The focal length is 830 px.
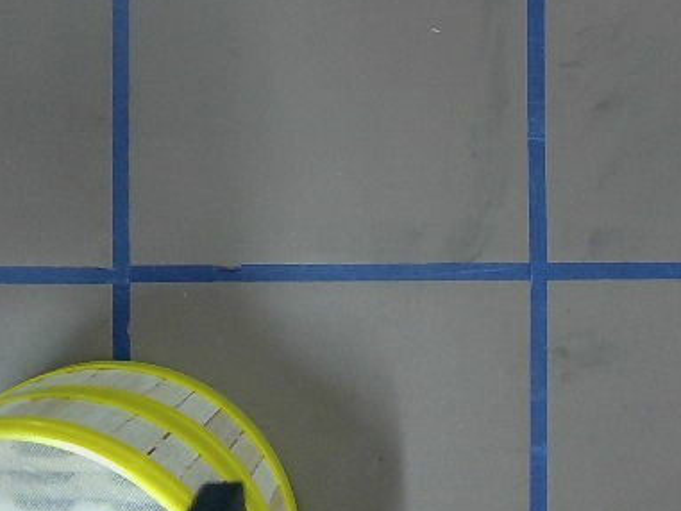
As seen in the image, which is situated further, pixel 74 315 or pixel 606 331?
pixel 74 315

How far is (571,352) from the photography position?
18.63 inches

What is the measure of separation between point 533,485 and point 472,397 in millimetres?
62

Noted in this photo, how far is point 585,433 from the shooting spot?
0.48m

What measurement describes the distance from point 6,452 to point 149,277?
0.399ft

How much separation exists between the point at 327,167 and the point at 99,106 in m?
0.14

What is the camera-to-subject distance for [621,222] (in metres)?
0.46

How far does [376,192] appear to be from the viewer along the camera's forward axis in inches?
18.93

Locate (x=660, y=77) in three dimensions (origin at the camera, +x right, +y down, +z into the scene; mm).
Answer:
(183, -102, 451)

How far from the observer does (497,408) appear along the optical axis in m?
0.48

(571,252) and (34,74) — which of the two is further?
(34,74)

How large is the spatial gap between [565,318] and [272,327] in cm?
17.1

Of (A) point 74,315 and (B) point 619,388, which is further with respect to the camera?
(A) point 74,315

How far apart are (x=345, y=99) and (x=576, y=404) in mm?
222

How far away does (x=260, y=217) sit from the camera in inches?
19.37

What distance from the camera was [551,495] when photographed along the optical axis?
18.99 inches

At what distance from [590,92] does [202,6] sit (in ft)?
0.76

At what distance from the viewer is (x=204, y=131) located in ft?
1.61

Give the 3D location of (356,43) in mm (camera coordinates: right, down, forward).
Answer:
(9, -123, 474)

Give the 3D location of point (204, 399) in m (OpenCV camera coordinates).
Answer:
(-0.075, 0.080, 0.484)

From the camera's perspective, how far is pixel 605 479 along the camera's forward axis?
1.565ft
